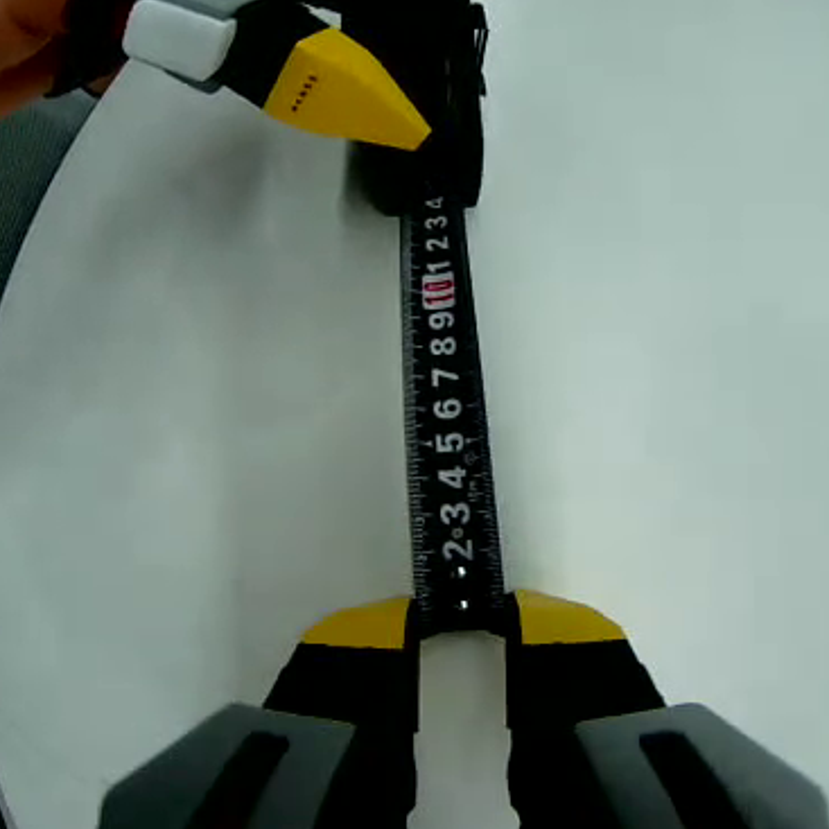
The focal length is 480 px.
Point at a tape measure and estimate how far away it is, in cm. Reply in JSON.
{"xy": [446, 423], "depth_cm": 12.8}
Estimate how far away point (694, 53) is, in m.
0.21
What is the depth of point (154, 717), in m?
0.11
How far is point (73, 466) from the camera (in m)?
0.15
